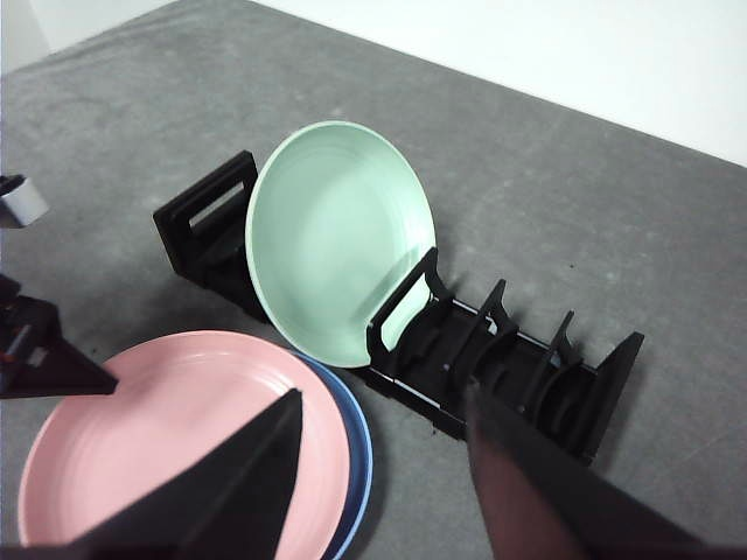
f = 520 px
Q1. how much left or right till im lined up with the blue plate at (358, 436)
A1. Estimate: 1.9 centimetres to the left.

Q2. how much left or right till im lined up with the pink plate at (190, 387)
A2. Estimate: 15.3 centimetres to the left.

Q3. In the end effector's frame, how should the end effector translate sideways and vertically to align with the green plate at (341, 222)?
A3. Move 3.6 centimetres to the left and 4.5 centimetres down.

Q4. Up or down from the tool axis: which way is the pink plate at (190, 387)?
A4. For pointing at the pink plate at (190, 387), the required vertical shift in the gripper's frame is down.

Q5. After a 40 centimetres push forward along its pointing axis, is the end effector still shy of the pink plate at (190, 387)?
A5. nope

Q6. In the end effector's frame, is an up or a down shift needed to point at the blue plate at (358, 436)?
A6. For pointing at the blue plate at (358, 436), the required vertical shift in the gripper's own frame is down.

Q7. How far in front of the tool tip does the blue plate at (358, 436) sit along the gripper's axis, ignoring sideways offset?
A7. Looks like 22.3 centimetres.

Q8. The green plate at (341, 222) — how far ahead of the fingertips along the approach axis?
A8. Approx. 33.2 centimetres.

